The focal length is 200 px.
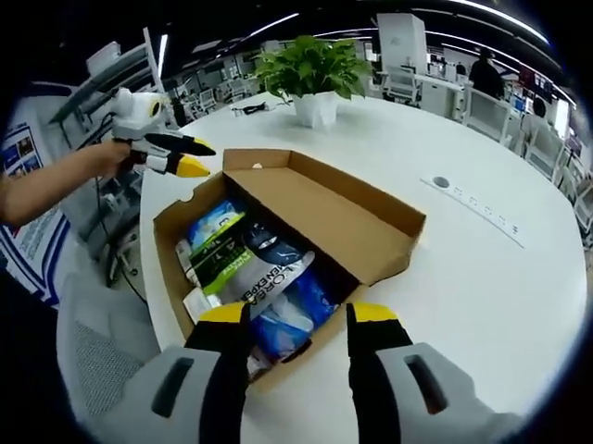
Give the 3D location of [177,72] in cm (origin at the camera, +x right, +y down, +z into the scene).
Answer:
(-399.6, -487.5, 417.5)

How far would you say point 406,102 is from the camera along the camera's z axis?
7.657ft

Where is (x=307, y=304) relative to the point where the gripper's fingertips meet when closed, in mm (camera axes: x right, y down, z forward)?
(-2, 28, 49)

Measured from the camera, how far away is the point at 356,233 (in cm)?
22.3

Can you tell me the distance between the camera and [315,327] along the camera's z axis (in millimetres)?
162

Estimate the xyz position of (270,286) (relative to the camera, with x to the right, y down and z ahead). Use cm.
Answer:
(-2.7, 6.7, 18.4)

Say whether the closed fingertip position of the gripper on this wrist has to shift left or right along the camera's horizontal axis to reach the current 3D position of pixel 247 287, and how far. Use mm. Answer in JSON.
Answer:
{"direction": "left", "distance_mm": 63}

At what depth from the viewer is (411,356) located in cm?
4.7

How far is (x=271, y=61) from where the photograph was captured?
468mm

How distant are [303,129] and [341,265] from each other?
0.583 metres

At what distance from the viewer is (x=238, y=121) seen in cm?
87.8

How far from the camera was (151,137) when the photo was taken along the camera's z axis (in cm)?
23.1

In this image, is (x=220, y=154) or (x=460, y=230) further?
(x=220, y=154)

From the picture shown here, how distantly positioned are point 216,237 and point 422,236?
32.1 centimetres

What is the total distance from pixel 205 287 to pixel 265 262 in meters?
0.084

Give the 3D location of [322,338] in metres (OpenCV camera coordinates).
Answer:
(0.030, 0.140, 0.197)

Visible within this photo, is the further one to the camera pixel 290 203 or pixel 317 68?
pixel 317 68

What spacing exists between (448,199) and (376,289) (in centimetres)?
25.0

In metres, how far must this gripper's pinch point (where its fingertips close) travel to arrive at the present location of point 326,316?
0.060

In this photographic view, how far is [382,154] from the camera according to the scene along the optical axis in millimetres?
443

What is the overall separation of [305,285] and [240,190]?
0.181 m

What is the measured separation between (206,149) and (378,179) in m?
0.335

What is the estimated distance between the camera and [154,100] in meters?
0.192

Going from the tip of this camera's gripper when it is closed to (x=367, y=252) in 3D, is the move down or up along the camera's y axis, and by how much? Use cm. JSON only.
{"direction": "up", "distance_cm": 2.1}

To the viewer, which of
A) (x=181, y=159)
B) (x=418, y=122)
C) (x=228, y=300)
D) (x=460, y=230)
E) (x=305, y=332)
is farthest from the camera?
(x=418, y=122)

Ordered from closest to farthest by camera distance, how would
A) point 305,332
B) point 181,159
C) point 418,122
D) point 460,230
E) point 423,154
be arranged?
point 305,332 < point 181,159 < point 460,230 < point 423,154 < point 418,122

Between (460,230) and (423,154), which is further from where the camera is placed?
(423,154)
